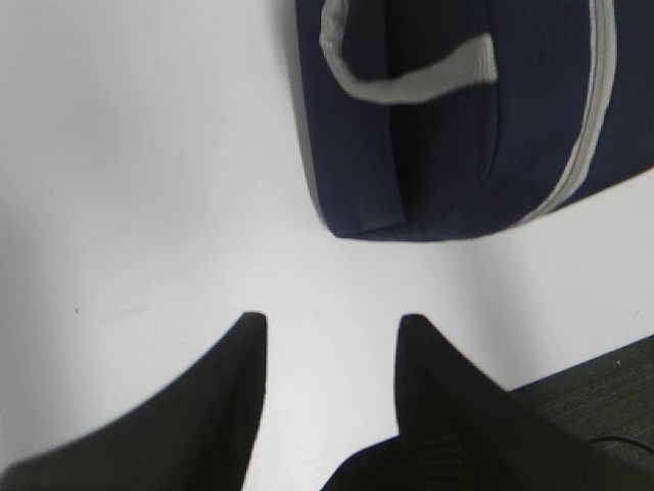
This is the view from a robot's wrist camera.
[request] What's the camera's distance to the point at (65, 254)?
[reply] 369 mm
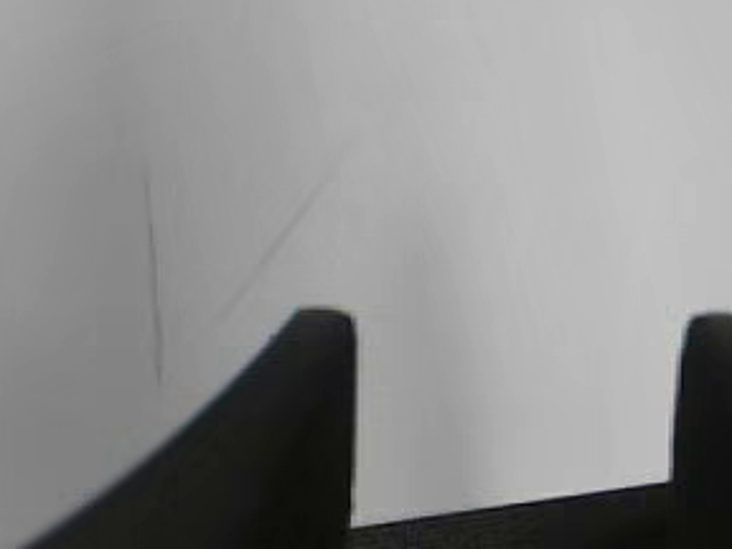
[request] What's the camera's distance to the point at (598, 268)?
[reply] 318 mm
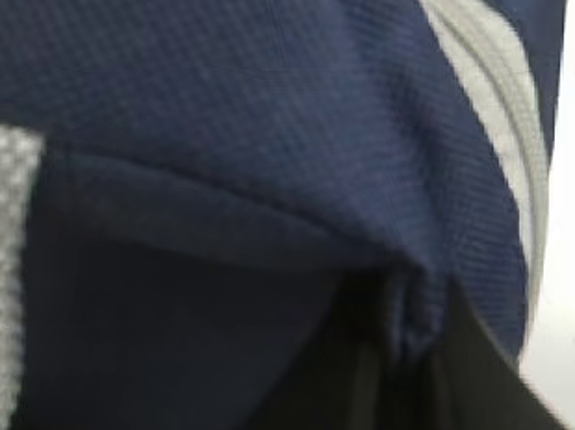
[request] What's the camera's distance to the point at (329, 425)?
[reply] 82 mm
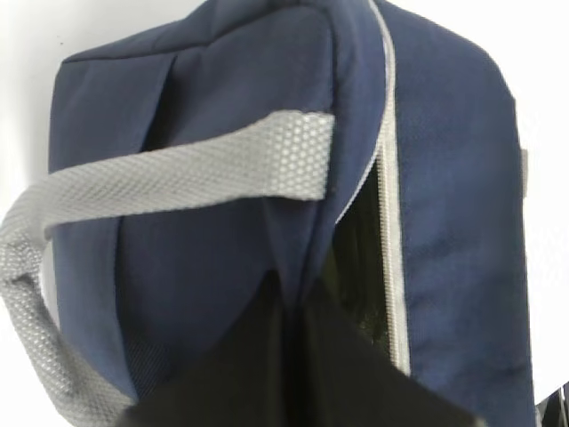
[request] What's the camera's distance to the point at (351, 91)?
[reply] 99 mm
